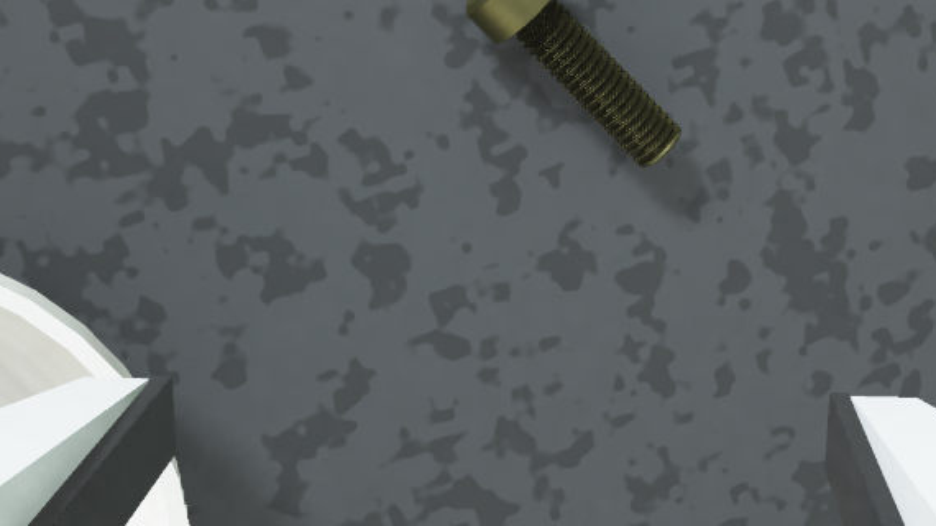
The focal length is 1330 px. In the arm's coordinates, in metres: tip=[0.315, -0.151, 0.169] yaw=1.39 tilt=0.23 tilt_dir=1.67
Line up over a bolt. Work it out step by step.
Bolt: at (570, 53)
Where the gripper would land: (405, 179)
Offset right in the picture ≈ 0.031 m
Offset up in the picture ≈ 0.027 m
Picture right, in the arm's axes = (cos(yaw), sin(yaw)) = (cos(1.39), sin(1.39)) = (0.180, 0.984)
Picture up, in the arm's axes = (-sin(yaw), cos(yaw)) = (-0.984, 0.180)
Move = offset right × picture right + offset up × picture up = 0.031 × (0.180, 0.984) + 0.027 × (-0.984, 0.180) = (-0.021, 0.035) m
New position = tip + move = (0.315, -0.151) + (-0.021, 0.035) = (0.294, -0.116) m
Length of the move = √((-0.021)² + 0.035²) = 0.041 m
Lined up already (within 0.02 m)? 0.041 ≥ 0.02, so no
